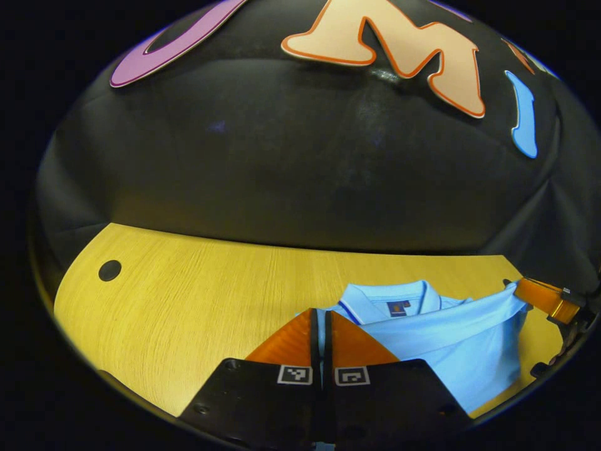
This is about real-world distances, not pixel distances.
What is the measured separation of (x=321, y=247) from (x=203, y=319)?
0.727ft

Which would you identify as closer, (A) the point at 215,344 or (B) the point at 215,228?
(A) the point at 215,344

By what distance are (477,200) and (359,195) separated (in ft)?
0.847

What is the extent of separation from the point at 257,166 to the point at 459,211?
0.363m

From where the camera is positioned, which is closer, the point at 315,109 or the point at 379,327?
the point at 379,327

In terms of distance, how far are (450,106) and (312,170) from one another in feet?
0.800

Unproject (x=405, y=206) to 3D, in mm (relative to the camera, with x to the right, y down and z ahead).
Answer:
(165, -35, 284)

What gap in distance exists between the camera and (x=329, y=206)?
28.3 centimetres

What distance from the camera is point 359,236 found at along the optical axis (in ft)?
1.041

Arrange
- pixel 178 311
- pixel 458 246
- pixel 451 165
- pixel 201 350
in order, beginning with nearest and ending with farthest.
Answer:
1. pixel 201 350
2. pixel 178 311
3. pixel 451 165
4. pixel 458 246

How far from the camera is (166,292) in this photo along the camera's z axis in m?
0.206

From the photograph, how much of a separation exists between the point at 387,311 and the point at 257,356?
0.207 meters

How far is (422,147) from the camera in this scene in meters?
0.225

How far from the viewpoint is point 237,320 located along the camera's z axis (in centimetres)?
19.5

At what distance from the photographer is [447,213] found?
29.6 cm

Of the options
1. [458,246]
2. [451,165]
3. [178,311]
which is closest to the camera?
[178,311]

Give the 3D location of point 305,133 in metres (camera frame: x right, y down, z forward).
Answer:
(0.003, -0.127, 0.220)

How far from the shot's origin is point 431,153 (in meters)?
0.230

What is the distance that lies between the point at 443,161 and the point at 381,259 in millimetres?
217

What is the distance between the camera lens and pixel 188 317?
0.602 ft

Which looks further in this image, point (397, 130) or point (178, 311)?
point (397, 130)

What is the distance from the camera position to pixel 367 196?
0.274 metres

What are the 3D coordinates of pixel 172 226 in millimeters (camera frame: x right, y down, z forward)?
(-224, 1, 297)
